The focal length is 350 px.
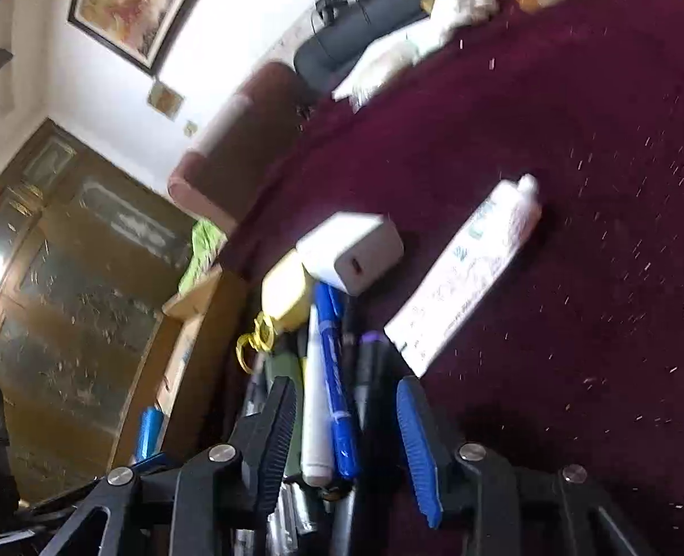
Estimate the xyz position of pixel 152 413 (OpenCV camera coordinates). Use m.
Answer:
(-0.220, 0.154, 0.338)

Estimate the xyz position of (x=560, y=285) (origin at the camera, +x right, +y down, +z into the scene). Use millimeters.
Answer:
(90, 2, 124)

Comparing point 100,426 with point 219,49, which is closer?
point 219,49

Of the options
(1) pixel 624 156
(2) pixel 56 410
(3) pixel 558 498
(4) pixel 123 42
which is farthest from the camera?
(2) pixel 56 410

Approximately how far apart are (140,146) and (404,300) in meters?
3.298

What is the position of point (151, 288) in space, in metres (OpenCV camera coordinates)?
(-1.784, 0.082, 2.917)

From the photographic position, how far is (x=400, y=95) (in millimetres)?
370

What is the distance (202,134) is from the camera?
4.543 feet

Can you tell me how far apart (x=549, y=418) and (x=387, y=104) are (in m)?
0.383

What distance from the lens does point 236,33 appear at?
1585 millimetres

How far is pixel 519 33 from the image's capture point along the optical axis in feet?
0.816

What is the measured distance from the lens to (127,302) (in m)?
2.743

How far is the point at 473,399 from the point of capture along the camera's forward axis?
0.420 feet

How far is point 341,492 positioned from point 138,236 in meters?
3.412

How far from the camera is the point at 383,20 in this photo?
1.162m

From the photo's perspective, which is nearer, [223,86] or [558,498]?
[558,498]

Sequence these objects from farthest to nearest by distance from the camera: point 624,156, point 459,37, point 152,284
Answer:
point 152,284 → point 459,37 → point 624,156

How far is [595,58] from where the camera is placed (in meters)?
0.162

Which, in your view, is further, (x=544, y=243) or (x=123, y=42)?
(x=123, y=42)

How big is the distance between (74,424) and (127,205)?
6.834 ft

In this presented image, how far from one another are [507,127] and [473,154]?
0.103 ft

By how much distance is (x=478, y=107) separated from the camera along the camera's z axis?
0.779ft

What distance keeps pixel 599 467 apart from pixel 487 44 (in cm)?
37.8
